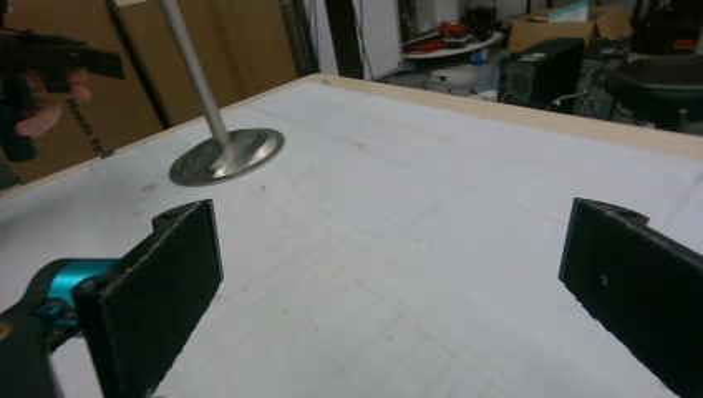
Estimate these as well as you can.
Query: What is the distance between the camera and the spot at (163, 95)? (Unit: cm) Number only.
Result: 168.9
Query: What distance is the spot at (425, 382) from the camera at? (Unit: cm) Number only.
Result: 17.3
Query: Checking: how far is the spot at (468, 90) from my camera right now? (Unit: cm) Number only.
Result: 224.8
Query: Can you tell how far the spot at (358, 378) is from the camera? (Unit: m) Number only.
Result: 0.181
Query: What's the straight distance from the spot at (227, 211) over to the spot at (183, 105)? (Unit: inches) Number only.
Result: 64.8
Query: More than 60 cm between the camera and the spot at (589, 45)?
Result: yep
